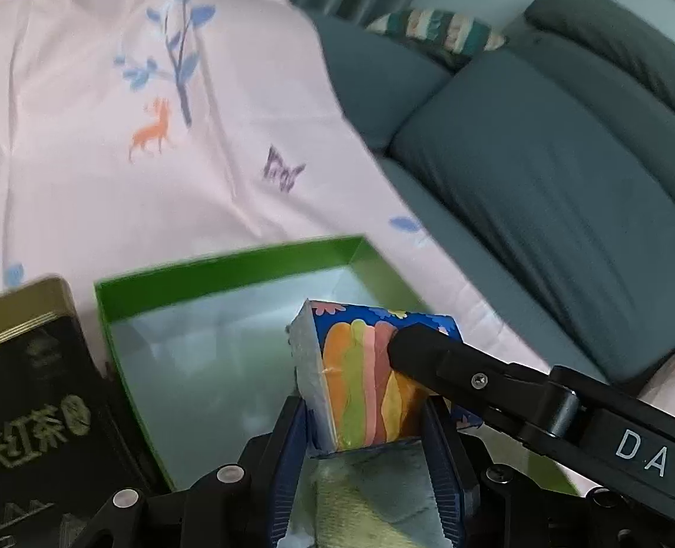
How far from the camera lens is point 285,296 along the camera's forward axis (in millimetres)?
282

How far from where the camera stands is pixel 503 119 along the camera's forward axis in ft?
1.88

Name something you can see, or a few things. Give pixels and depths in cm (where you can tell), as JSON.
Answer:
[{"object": "blue Tempo tissue pack", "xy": [369, 375], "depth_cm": 11.3}, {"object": "open green box", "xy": [228, 274], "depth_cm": 22.3}, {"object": "pink printed tablecloth", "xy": [74, 103]}, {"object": "grey sofa", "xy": [575, 157], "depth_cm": 51.7}]

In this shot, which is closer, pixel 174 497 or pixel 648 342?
pixel 174 497

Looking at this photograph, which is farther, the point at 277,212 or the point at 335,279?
the point at 277,212

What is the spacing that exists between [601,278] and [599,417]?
1.810ft

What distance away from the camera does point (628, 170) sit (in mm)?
490

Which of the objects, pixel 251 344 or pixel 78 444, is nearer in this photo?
pixel 78 444

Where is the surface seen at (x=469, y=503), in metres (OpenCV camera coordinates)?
(0.027, 0.048, 0.062)

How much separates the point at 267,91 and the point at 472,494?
480 millimetres

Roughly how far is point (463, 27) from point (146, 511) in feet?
3.29

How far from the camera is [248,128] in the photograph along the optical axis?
1.326ft

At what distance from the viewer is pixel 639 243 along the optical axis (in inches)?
17.75

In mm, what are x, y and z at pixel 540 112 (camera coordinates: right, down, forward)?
(367, -313, 554)

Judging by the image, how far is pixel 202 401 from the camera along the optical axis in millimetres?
208

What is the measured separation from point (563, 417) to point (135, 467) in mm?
128

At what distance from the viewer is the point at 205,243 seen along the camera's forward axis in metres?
0.32

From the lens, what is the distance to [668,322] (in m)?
0.41
